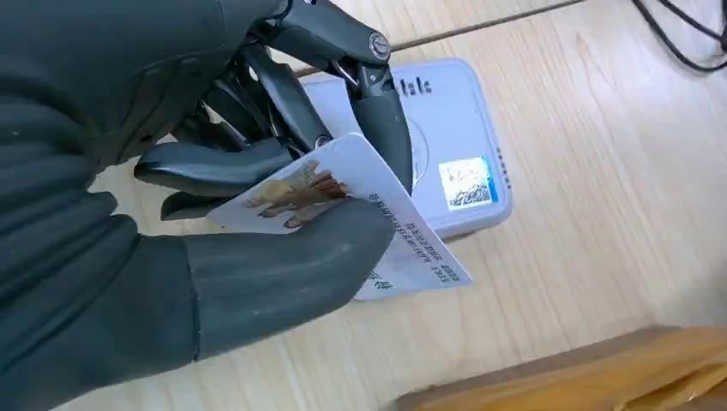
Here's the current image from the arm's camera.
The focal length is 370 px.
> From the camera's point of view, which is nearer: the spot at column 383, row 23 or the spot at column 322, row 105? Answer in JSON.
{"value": "spot at column 322, row 105"}
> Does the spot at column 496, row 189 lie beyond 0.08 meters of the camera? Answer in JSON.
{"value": true}
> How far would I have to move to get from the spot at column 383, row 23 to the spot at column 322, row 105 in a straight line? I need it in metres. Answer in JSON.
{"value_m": 0.089}
